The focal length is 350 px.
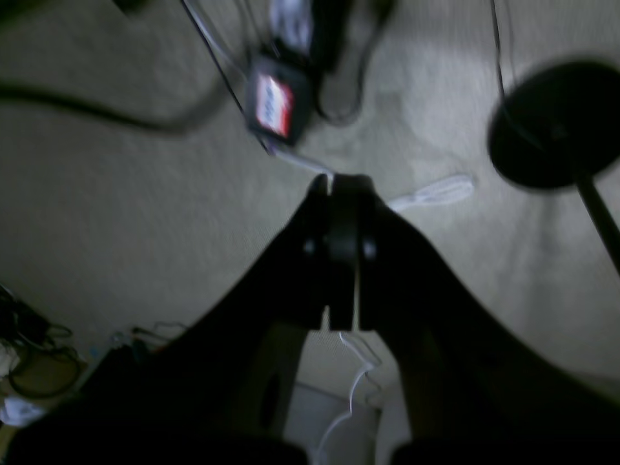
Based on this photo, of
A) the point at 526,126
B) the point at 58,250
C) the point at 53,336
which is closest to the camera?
the point at 526,126

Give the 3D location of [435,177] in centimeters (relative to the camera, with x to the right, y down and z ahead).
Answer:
(24.4, -10.7, 66.3)

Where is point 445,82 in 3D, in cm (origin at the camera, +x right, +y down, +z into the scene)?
(21.8, -24.1, 54.9)

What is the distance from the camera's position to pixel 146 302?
4.344ft

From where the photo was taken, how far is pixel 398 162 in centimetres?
66.8

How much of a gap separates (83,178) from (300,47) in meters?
0.72

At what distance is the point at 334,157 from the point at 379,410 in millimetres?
1174

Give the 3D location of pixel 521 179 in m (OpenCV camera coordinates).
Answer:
(0.379, -0.096, 0.595)

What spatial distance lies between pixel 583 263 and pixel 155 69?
0.94m

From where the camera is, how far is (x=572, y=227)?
64.4 centimetres

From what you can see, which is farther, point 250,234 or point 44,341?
point 44,341

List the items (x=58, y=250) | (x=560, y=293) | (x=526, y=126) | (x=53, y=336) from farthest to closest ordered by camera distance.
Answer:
(x=53, y=336) > (x=58, y=250) > (x=560, y=293) > (x=526, y=126)

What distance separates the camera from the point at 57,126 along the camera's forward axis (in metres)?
0.87

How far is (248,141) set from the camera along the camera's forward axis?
2.431 ft

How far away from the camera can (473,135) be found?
0.59m

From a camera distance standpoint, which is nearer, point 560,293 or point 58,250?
point 560,293

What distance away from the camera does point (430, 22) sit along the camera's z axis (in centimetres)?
50.1

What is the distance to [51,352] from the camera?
1.87 m

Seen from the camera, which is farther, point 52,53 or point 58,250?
point 58,250

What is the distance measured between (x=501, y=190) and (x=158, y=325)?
4.245ft

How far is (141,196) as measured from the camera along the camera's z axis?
949mm

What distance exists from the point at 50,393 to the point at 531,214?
85.58 inches

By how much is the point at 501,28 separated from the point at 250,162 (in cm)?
51.6
